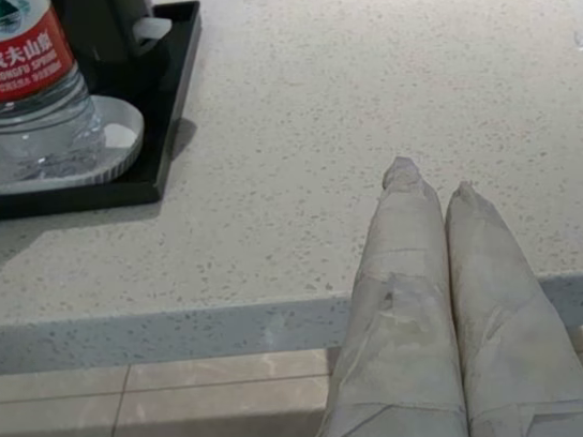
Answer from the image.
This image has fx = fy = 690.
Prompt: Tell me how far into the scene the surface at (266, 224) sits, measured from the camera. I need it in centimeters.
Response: 37.3 centimeters

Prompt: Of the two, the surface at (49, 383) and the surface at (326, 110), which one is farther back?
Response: the surface at (49, 383)

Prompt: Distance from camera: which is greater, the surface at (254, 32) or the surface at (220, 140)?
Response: the surface at (254, 32)

